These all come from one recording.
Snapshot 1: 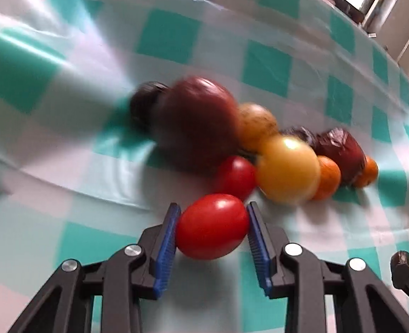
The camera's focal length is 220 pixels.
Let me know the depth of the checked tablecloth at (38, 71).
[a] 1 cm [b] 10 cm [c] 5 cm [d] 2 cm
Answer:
[b] 10 cm
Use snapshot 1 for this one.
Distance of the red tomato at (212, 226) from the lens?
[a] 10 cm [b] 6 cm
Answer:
[a] 10 cm
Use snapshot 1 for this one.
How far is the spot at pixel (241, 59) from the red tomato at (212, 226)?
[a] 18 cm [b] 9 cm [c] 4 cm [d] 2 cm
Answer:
[a] 18 cm
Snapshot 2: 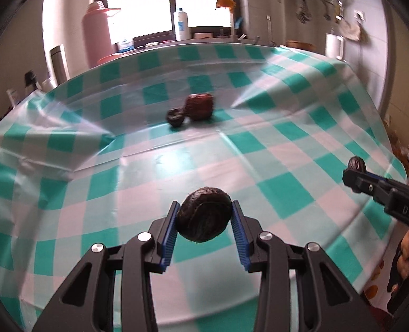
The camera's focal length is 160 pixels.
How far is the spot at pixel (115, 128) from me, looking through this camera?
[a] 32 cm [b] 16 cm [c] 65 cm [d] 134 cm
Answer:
[a] 32 cm
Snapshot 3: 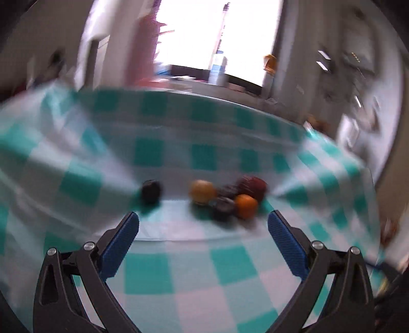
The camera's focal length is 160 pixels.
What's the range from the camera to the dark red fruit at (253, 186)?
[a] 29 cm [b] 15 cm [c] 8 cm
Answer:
[a] 29 cm
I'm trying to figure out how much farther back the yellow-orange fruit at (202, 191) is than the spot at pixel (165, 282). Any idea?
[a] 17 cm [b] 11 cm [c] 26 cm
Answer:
[b] 11 cm
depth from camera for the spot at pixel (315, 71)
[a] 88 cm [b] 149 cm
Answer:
[a] 88 cm
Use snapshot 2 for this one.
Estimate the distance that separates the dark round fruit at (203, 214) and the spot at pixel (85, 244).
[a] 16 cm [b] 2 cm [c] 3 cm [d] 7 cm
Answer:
[a] 16 cm
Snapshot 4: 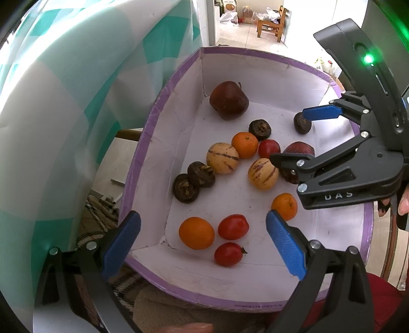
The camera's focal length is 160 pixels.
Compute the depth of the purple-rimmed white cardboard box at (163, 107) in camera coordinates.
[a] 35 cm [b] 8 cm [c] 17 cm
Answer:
[c] 17 cm
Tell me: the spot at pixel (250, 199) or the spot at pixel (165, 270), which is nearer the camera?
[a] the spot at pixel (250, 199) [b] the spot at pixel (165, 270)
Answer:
[b] the spot at pixel (165, 270)
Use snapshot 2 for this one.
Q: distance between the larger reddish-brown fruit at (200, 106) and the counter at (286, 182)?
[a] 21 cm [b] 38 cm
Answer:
[a] 21 cm
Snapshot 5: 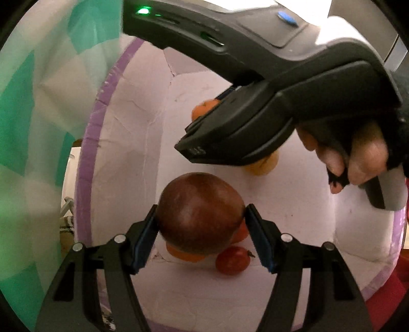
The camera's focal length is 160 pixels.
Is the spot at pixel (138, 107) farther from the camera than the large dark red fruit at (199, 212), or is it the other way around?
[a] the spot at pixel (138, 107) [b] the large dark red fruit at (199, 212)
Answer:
[a] the spot at pixel (138, 107)
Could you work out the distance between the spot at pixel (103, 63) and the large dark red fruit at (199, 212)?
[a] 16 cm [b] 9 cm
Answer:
[a] 16 cm
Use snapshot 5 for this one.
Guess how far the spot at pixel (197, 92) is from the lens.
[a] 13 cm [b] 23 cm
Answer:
[b] 23 cm
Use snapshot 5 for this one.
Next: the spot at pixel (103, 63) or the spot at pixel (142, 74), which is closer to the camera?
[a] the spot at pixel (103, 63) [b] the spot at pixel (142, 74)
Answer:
[a] the spot at pixel (103, 63)
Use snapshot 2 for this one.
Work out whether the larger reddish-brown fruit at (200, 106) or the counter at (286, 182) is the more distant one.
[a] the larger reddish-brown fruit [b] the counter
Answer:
[a] the larger reddish-brown fruit
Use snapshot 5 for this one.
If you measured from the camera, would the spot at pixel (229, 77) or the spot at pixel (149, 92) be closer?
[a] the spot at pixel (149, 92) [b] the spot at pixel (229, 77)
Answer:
[b] the spot at pixel (229, 77)
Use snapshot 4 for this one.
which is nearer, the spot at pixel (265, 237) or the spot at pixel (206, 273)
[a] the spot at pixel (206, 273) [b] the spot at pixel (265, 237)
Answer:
[a] the spot at pixel (206, 273)
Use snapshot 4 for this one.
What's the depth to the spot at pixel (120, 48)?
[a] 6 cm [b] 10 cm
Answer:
[a] 6 cm
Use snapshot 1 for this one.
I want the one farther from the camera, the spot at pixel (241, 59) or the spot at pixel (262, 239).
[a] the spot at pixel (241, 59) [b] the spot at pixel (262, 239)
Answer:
[a] the spot at pixel (241, 59)
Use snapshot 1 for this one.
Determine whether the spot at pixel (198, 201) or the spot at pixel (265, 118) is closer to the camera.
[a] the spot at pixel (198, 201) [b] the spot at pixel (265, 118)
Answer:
[a] the spot at pixel (198, 201)
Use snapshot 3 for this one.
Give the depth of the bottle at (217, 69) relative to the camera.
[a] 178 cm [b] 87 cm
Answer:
[b] 87 cm
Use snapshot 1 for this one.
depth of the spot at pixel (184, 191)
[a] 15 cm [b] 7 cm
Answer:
[a] 15 cm
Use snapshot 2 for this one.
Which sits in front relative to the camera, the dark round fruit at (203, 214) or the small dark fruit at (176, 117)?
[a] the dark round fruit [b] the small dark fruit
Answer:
[a] the dark round fruit
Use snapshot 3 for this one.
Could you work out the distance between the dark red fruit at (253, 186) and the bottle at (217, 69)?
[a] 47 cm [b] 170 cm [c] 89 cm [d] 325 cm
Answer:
[c] 89 cm
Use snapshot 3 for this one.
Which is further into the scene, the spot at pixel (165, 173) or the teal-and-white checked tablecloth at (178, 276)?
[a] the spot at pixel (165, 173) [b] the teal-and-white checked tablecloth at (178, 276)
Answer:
[a] the spot at pixel (165, 173)
